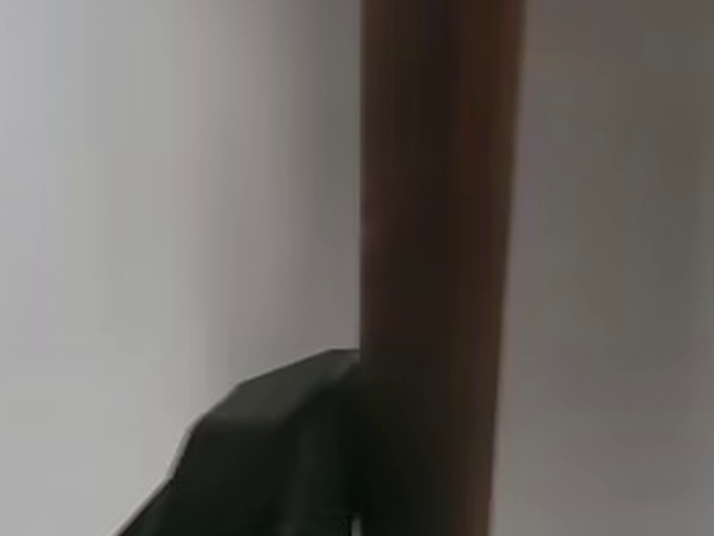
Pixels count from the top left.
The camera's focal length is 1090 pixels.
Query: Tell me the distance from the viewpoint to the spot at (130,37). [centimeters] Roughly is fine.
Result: It's 14 cm away.
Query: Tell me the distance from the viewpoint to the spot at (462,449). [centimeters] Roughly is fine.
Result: It's 9 cm away.
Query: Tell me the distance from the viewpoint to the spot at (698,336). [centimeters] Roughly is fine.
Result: It's 12 cm away.
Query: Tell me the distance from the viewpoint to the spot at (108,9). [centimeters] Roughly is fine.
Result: It's 14 cm away.
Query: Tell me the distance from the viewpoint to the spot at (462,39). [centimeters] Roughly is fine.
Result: It's 8 cm away.
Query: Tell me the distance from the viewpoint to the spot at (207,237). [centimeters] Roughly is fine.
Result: It's 14 cm away.
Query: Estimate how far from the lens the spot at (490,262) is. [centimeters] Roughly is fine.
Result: Looks like 9 cm.
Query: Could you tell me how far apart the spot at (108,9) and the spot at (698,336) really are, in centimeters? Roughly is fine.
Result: 8 cm
